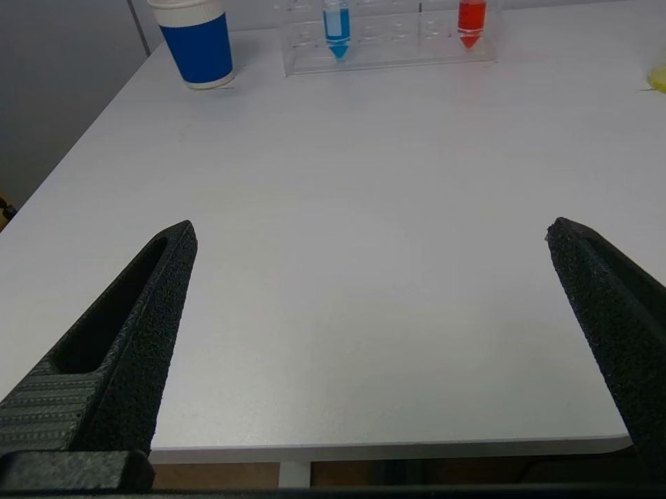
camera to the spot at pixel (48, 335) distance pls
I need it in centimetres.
28.5 centimetres.
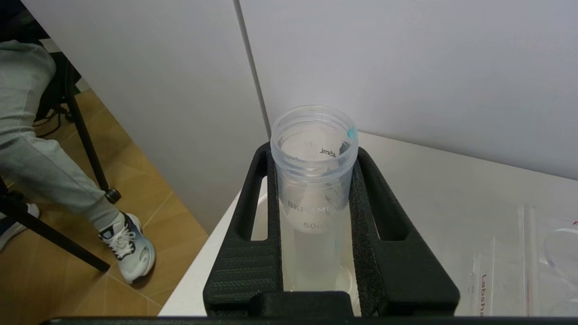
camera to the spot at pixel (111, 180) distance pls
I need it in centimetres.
148.4 centimetres.
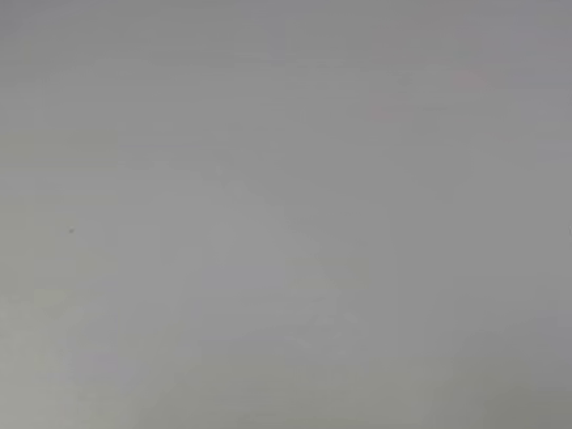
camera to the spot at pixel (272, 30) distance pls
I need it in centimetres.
43.0 centimetres.
